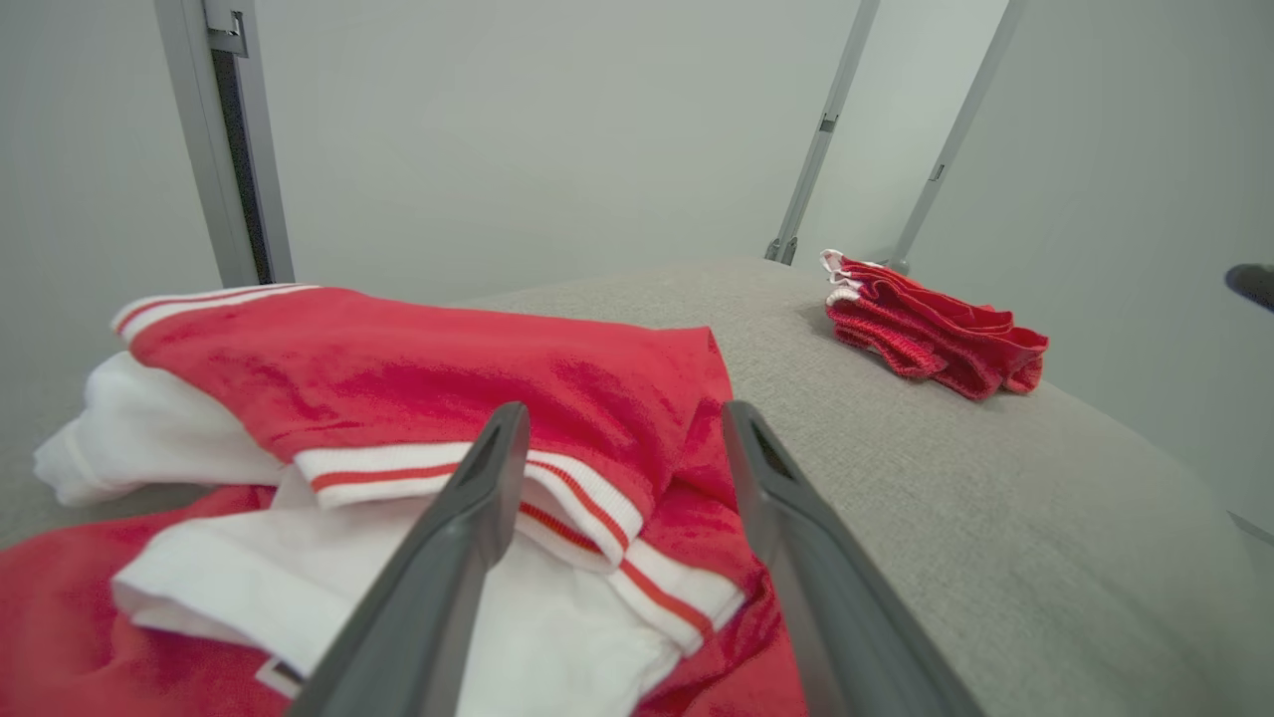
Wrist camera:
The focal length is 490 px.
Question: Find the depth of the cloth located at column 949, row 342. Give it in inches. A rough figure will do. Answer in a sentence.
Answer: The cloth located at column 949, row 342 is at a depth of 13 in.

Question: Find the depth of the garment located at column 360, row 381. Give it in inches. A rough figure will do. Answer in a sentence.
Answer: The garment located at column 360, row 381 is at a depth of 5 in.

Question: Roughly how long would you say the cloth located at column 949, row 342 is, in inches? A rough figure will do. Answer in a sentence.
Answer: Along its longest axis, the cloth located at column 949, row 342 measures 7 in.

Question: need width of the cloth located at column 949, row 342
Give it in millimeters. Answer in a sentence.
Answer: To fit around the cloth located at column 949, row 342, the fingers should spread 61 mm.

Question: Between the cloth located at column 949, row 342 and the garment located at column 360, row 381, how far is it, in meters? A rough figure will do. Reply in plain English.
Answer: Straight-line distance, the garment located at column 360, row 381 to the cloth located at column 949, row 342: 0.35 m.

